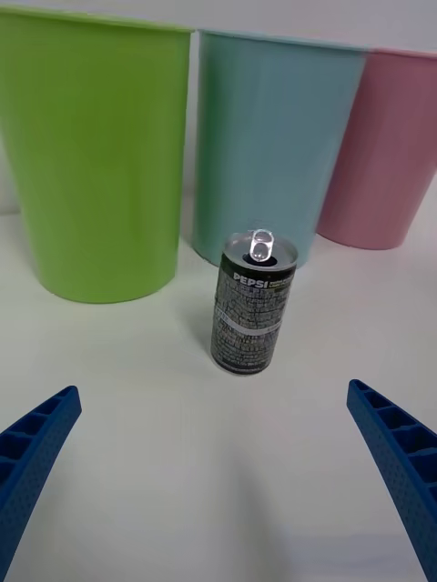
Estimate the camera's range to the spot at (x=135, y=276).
The camera is 34.1 cm from the spot at (x=135, y=276).
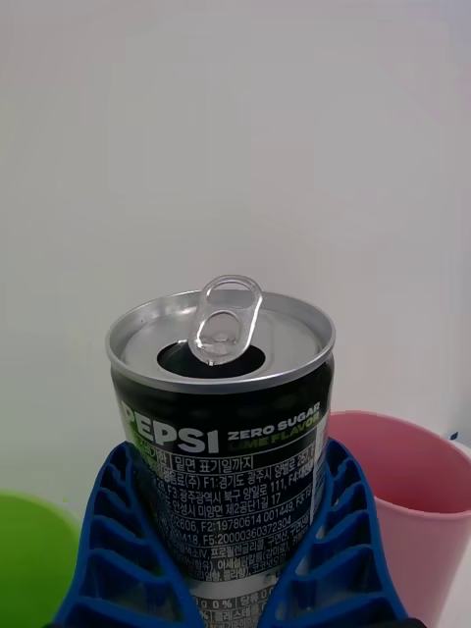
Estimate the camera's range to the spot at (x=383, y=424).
The camera is 43.9 cm from the spot at (x=383, y=424).
